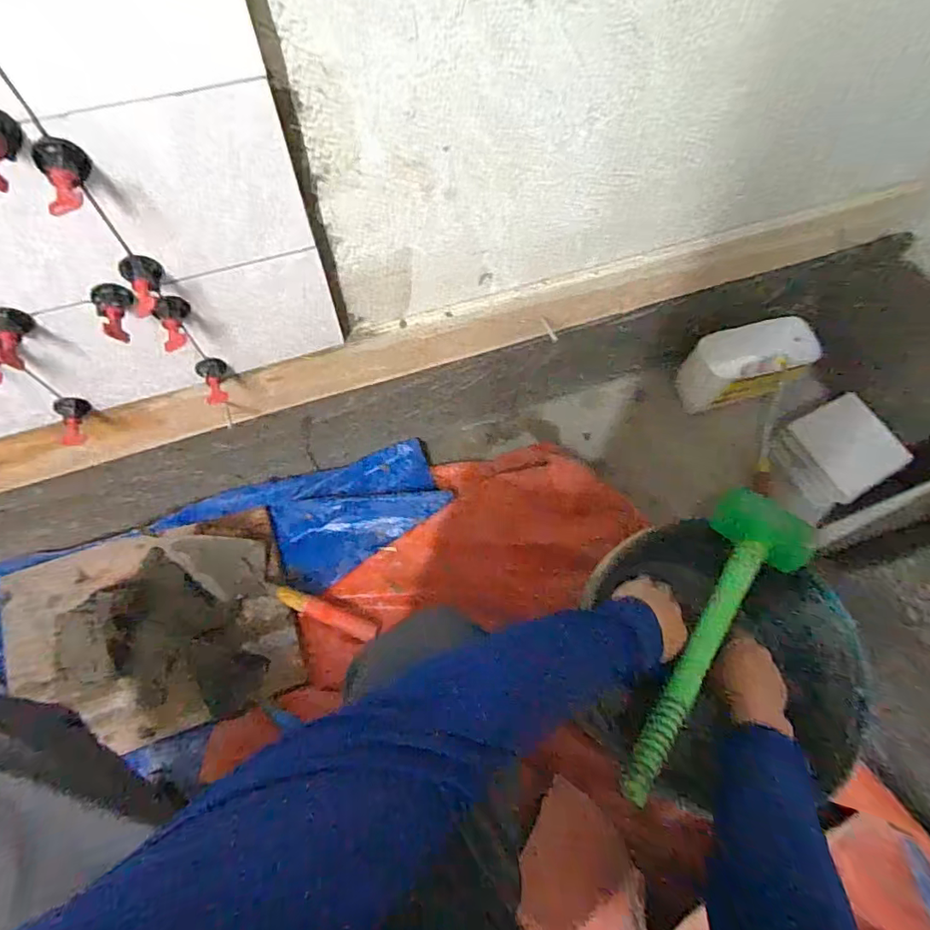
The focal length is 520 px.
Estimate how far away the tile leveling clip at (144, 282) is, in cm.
44.5
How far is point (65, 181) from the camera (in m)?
0.34
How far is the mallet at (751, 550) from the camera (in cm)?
54.1
